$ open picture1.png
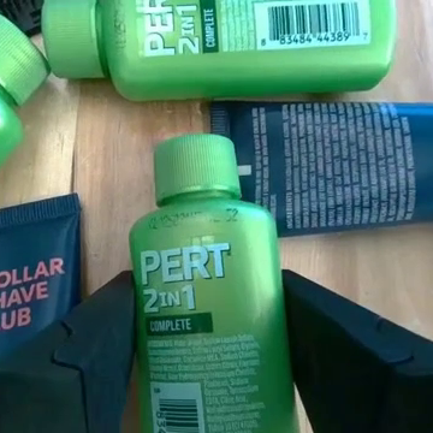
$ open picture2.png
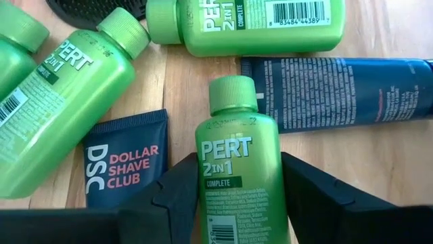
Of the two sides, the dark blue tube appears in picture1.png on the right.
